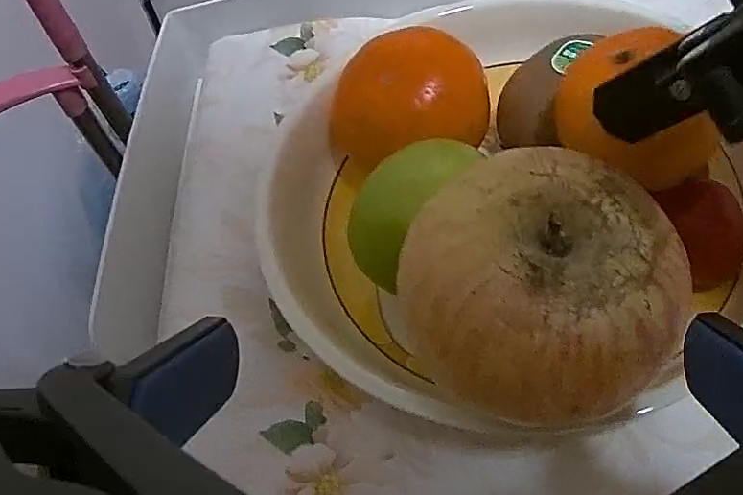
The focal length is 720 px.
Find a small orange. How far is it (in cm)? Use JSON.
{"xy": [412, 83], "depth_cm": 25.8}
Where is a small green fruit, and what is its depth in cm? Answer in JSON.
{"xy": [418, 170], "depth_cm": 22.6}
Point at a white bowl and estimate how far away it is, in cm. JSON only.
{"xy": [312, 283], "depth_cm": 24.5}
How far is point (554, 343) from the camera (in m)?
0.148
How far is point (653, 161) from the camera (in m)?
0.209
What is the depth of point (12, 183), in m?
0.843
